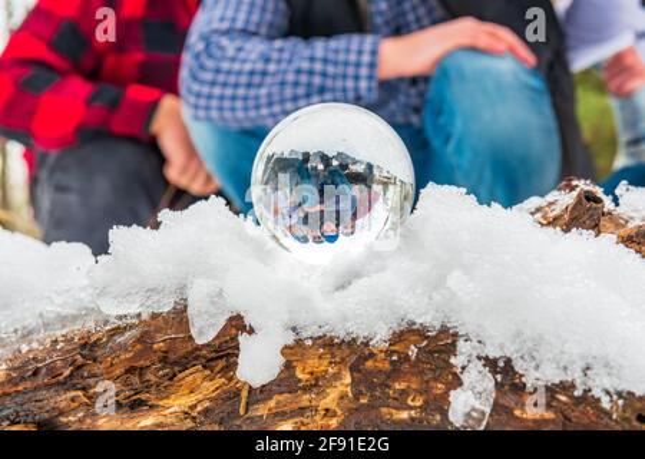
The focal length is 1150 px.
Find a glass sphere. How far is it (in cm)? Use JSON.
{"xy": [333, 182], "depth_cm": 56.5}
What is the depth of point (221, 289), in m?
0.561
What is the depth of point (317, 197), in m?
0.568
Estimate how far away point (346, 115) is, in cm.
57.2
